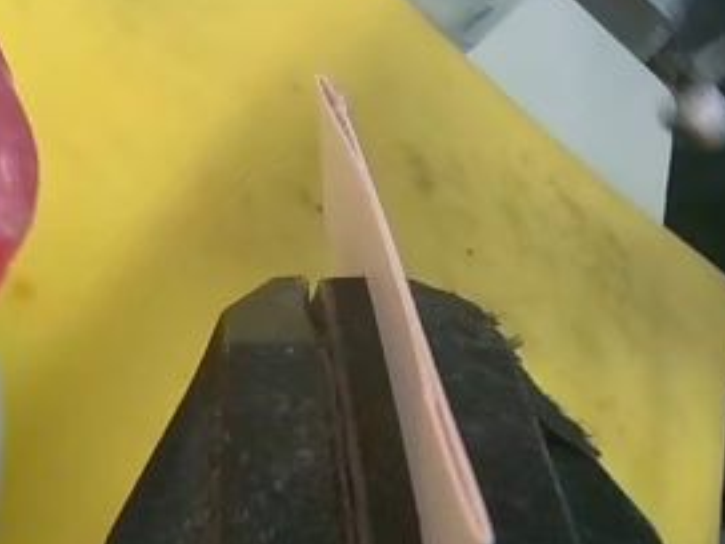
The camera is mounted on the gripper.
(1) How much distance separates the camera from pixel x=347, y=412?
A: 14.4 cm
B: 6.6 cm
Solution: B
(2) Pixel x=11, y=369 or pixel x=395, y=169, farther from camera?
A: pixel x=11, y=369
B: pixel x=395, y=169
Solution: B
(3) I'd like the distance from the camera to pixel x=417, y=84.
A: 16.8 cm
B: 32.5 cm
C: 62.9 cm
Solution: B
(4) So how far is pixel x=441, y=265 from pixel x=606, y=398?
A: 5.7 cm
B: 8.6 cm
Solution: A
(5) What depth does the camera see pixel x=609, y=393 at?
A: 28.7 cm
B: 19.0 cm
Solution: A
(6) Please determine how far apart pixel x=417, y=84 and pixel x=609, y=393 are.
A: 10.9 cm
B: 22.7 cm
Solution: A
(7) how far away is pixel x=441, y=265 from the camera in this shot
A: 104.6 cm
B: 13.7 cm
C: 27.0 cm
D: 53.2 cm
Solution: C
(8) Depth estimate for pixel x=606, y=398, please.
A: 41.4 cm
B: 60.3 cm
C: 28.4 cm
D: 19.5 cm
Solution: C
